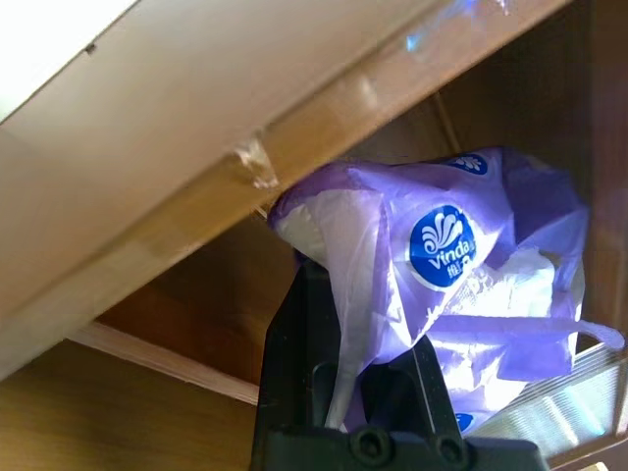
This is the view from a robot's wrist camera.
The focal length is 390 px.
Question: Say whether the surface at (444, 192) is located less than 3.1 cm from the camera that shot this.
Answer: no

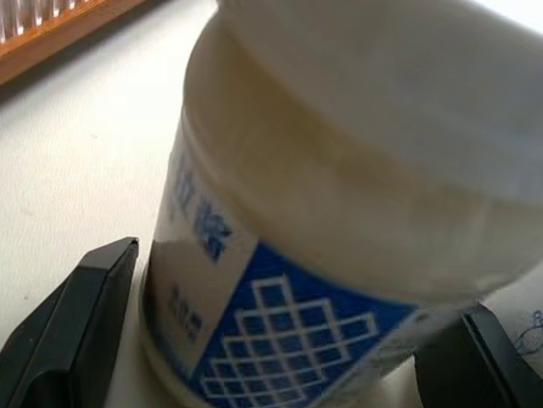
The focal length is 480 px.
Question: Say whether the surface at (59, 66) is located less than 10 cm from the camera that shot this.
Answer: no

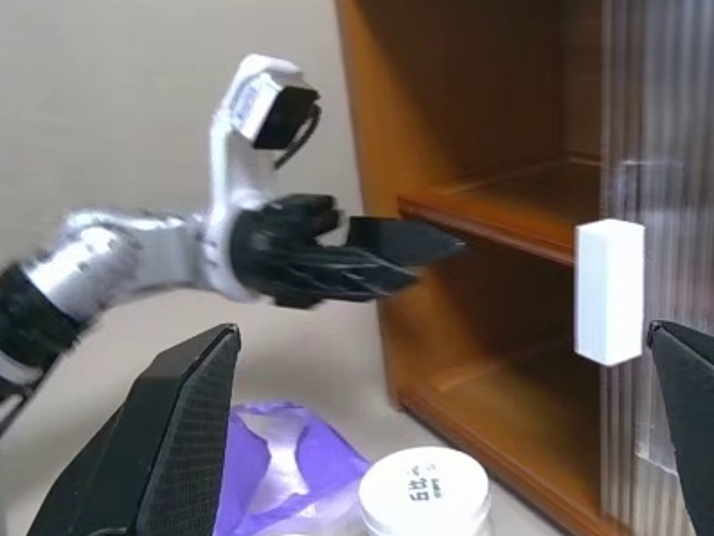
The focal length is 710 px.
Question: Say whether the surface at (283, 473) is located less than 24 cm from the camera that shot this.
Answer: no

